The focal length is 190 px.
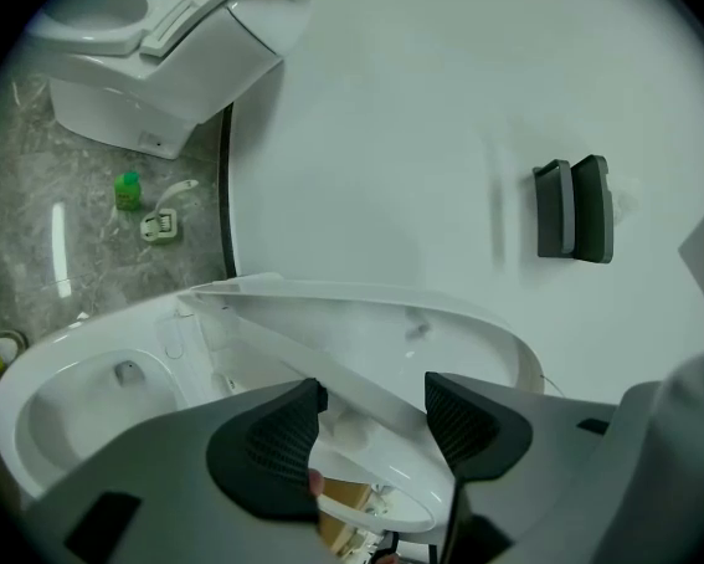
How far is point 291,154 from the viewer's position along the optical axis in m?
0.460

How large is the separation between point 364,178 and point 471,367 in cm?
39.4

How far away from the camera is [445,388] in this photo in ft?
0.227

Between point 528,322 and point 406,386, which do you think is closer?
point 406,386

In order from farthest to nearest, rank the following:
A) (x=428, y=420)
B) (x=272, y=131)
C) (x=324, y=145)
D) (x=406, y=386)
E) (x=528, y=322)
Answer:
1. (x=272, y=131)
2. (x=324, y=145)
3. (x=528, y=322)
4. (x=406, y=386)
5. (x=428, y=420)

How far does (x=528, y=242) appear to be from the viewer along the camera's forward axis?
246mm

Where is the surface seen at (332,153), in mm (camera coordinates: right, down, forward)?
(-51, -307, 401)

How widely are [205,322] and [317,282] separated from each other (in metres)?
0.279

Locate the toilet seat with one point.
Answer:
(278, 347)

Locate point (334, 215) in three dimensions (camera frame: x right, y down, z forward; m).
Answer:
(-0.041, -0.155, 0.426)

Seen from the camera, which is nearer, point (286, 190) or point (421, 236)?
point (421, 236)

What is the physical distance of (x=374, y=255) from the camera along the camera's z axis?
397 millimetres

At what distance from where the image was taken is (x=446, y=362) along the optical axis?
19.6 centimetres

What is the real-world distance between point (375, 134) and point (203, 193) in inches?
27.56

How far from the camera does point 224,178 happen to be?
640 mm

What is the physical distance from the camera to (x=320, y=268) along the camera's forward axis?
0.471 meters

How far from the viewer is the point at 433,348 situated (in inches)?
7.79

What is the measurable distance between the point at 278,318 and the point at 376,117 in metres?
0.445
